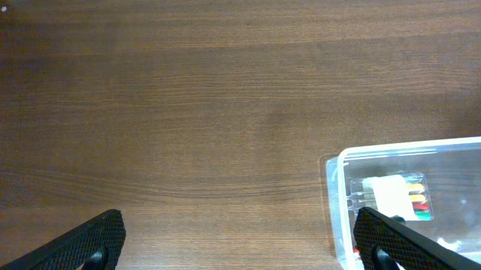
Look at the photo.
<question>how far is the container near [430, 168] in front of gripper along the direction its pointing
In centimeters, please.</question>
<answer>25.7 centimeters in the pointing direction.</answer>
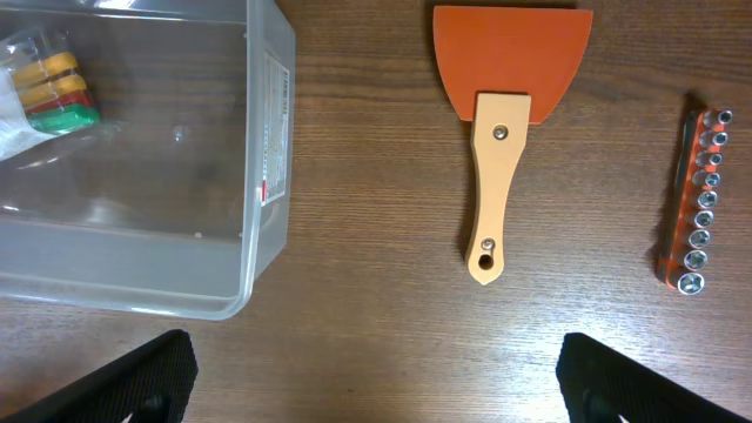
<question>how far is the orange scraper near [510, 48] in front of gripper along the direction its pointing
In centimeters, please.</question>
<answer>19.4 centimeters in the pointing direction.</answer>
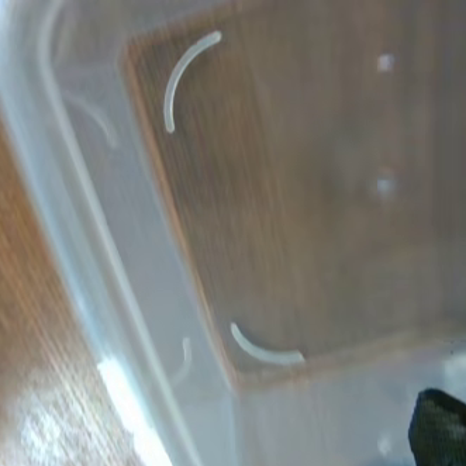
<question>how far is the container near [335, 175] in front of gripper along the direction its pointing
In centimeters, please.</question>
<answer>11.1 centimeters in the pointing direction.</answer>
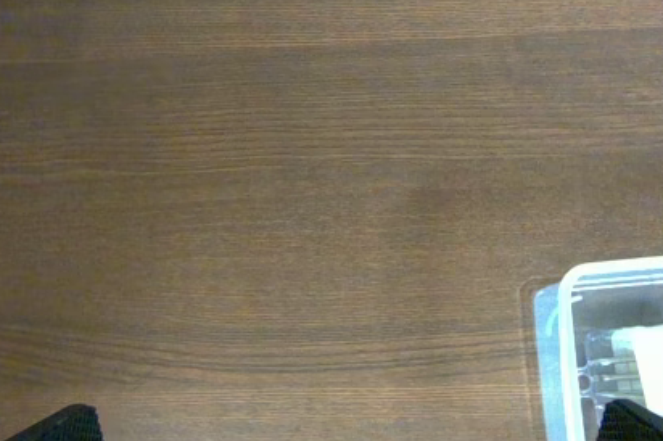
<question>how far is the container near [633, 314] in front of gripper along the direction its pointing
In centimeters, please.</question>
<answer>26.3 centimeters in the pointing direction.</answer>
